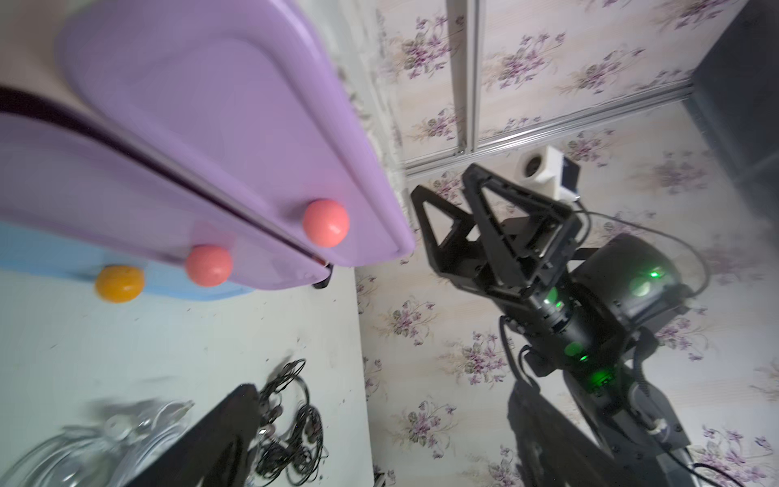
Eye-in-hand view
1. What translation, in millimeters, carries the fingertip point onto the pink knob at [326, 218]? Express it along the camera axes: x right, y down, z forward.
[-27, -60, 32]
